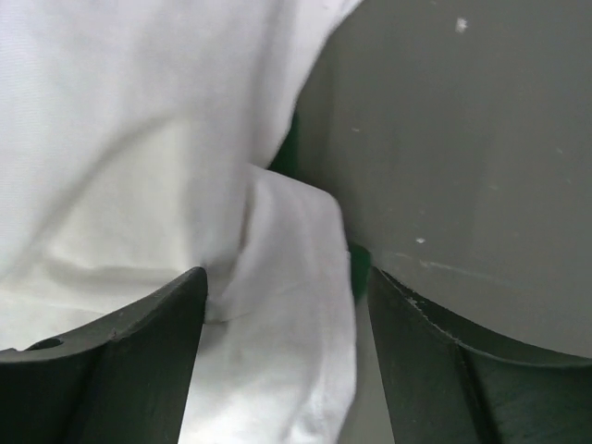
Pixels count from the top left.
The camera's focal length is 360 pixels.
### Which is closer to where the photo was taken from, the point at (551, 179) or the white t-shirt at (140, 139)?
The white t-shirt at (140, 139)

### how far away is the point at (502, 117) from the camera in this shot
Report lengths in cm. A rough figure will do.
18 cm

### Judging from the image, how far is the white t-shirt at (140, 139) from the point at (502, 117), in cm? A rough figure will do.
17 cm

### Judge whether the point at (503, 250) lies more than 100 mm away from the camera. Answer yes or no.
Yes

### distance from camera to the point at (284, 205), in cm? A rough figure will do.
16 cm

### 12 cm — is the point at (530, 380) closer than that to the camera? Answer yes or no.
Yes

